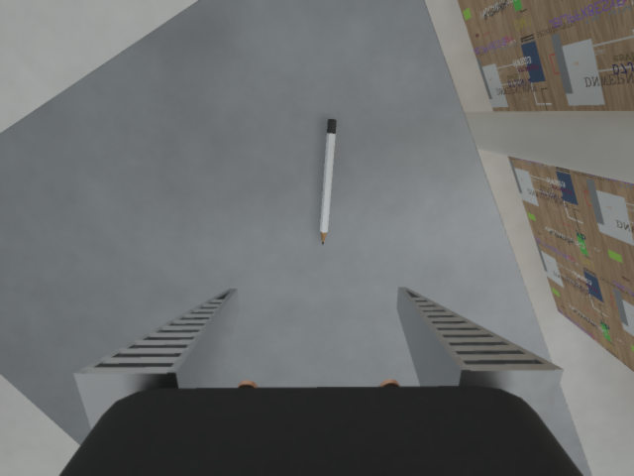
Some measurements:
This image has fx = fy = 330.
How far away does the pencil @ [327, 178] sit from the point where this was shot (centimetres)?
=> 37.6 centimetres
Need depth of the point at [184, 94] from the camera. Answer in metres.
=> 0.351 metres
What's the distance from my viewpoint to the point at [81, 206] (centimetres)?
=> 39.1 centimetres
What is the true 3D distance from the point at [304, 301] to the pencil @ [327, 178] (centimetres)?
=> 16.8 centimetres
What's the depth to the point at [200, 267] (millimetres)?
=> 421 millimetres
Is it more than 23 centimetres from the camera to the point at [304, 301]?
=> Yes
